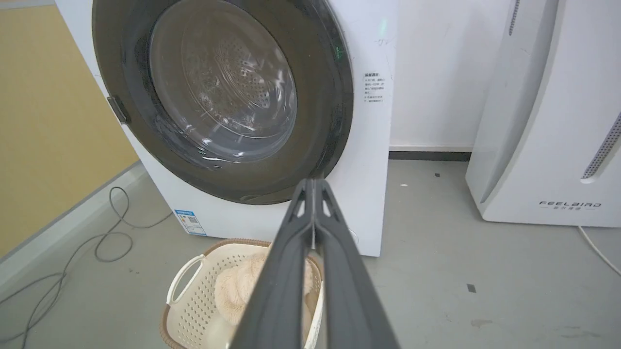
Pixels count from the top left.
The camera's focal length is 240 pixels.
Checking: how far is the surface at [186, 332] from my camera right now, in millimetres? 472 mm
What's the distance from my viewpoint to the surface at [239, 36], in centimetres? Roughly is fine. 41 cm
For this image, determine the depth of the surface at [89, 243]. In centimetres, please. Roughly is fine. 85 cm
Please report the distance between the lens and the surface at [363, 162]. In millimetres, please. 463 mm
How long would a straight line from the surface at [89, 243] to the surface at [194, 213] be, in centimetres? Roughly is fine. 52 cm
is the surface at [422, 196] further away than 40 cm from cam yes
